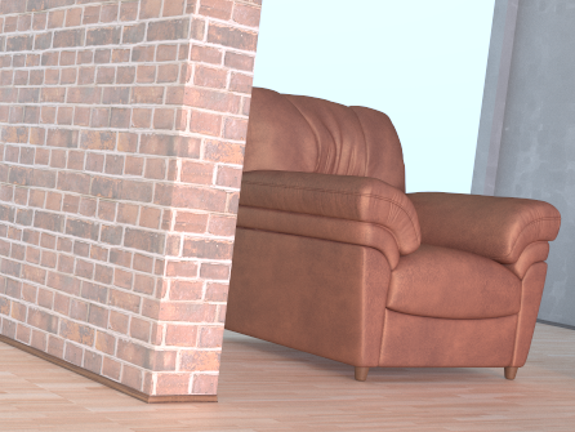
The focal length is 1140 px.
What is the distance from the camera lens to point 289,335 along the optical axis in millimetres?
3739

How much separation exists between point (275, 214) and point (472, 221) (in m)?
0.72

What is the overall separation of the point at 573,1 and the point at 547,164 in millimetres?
902

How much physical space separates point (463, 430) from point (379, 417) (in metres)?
0.21

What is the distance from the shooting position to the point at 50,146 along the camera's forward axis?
10.8 feet

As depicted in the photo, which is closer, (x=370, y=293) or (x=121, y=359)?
(x=121, y=359)

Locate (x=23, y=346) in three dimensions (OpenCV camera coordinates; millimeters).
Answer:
(-774, 382, 3307)

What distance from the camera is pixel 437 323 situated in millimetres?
3680

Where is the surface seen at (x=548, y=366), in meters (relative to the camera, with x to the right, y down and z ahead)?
(1.01, 0.58, 4.47)

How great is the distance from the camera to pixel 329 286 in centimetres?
356

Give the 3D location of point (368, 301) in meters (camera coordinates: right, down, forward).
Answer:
(0.24, 0.26, 3.47)

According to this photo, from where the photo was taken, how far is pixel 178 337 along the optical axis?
2799 millimetres

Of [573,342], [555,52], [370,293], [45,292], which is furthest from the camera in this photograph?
[555,52]

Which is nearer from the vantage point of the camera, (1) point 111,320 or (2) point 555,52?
(1) point 111,320

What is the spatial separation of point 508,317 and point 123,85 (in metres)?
1.64

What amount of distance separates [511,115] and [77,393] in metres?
4.46

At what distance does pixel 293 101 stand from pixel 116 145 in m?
1.33

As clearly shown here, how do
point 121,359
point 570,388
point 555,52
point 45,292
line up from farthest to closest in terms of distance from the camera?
1. point 555,52
2. point 570,388
3. point 45,292
4. point 121,359

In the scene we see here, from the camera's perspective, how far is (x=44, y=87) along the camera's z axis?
3337 millimetres

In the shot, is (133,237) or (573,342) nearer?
(133,237)

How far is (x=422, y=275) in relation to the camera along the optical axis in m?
3.58

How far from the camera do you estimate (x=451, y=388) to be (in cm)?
361

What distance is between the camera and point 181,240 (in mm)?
2780
